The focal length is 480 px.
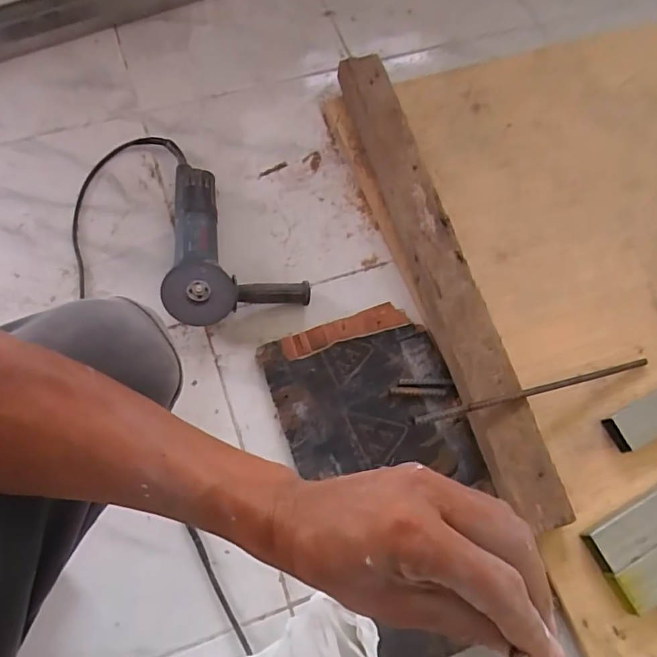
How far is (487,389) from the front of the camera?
0.65m

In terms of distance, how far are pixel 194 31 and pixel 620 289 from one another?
87.6 centimetres

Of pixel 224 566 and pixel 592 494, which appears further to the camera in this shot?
pixel 592 494

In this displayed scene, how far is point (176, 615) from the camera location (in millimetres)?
567

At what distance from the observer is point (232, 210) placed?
2.533 ft

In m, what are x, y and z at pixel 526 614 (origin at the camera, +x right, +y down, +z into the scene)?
(0.080, 0.116, 0.202)

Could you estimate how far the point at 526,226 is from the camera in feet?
2.68

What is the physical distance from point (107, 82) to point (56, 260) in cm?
33.5

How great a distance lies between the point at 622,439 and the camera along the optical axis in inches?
26.70

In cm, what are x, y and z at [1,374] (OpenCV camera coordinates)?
(-17.4, 2.4, 24.5)

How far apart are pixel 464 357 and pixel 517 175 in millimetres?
379

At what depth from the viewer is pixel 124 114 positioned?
82.1cm

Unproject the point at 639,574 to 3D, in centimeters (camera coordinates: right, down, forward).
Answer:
(37.7, 30.0, 61.6)

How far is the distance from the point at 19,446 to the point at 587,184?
0.92 meters

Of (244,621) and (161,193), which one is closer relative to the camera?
(244,621)

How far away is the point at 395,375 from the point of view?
2.281ft

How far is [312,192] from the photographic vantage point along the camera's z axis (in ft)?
2.60

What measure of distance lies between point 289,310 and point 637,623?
0.59 meters

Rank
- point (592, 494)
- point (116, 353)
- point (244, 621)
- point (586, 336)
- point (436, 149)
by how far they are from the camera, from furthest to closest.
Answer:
point (436, 149) → point (586, 336) → point (592, 494) → point (244, 621) → point (116, 353)

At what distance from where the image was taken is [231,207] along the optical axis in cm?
77.3

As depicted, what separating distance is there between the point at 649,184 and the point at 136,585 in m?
1.00

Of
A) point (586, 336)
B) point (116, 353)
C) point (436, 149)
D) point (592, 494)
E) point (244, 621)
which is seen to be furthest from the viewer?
point (436, 149)
